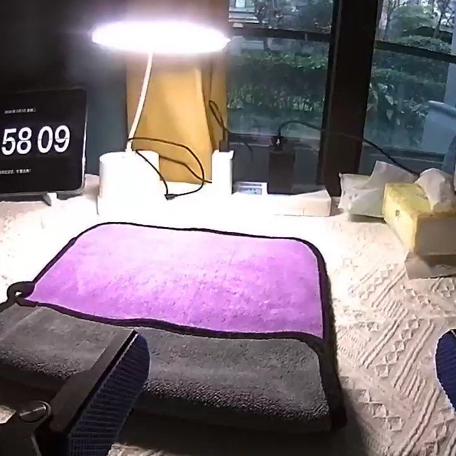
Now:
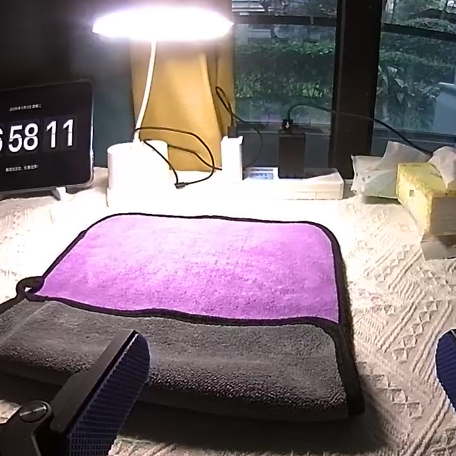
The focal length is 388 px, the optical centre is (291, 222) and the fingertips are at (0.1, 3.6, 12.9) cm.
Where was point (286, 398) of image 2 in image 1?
[272, 409]
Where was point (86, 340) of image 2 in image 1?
[77, 347]
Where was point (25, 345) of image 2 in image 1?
[16, 349]
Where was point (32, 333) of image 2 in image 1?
[23, 338]
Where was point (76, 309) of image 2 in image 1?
[67, 316]
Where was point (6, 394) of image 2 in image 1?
out of view
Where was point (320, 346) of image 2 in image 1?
[304, 360]
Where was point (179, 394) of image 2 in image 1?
[167, 402]
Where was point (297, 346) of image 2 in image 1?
[282, 360]
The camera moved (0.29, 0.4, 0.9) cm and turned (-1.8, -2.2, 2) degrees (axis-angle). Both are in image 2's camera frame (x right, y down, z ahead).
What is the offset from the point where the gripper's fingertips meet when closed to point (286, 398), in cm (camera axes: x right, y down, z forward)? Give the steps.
Same point in image 1: (272, 409)
Lens distortion: too large to triangulate
Depth by eye ≈ 20.8 cm
Right of the camera ≈ -0.3 cm
Down from the camera ≈ 10.2 cm
From the fingertips = (right, down, depth) - fingertips = (-0.3, 10.2, 20.8) - (0.1, 3.6, 12.9) = (-0.4, 6.6, 7.9) cm
Between the fingers? no
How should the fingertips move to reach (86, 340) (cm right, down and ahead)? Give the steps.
Same point in image 1: (77, 347)
Lens distortion: too large to triangulate
Depth by eye ≈ 25.0 cm
Right of the camera ≈ -15.2 cm
Down from the camera ≈ 8.8 cm
From the fingertips = (right, down, depth) - fingertips = (-15.2, 8.8, 25.0) - (0.1, 3.6, 12.9) = (-15.3, 5.2, 12.1) cm
Between the fingers? no
